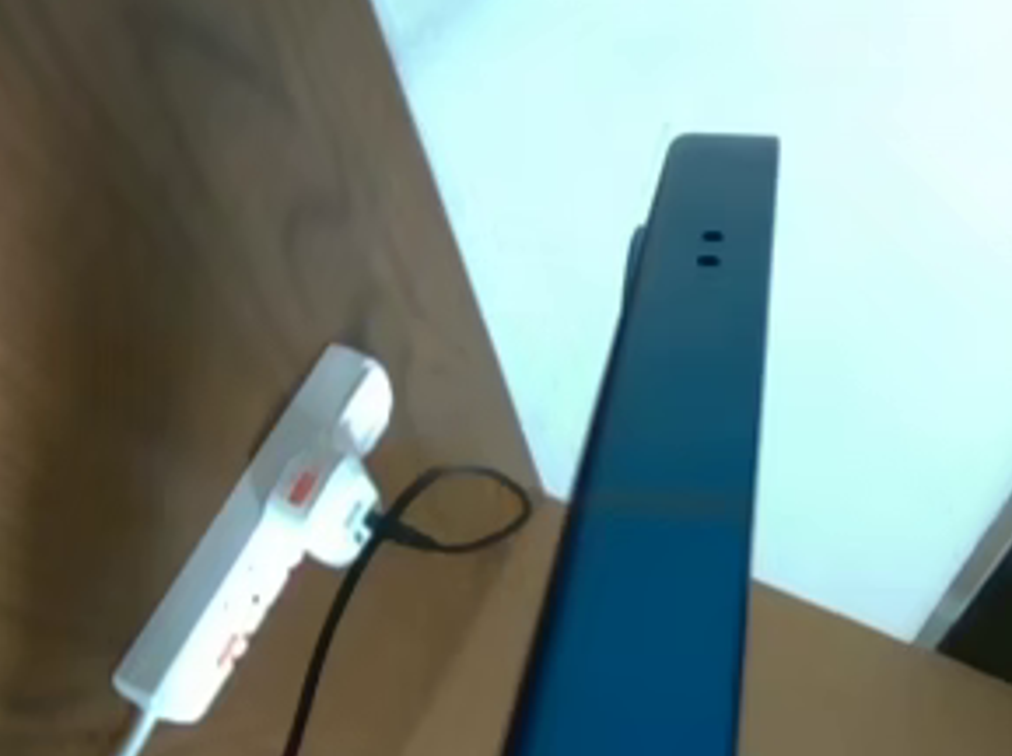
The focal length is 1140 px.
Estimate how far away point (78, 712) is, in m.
0.519
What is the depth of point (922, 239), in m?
0.530
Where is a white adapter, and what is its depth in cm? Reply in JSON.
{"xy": [299, 512], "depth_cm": 55.0}
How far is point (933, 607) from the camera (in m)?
0.908
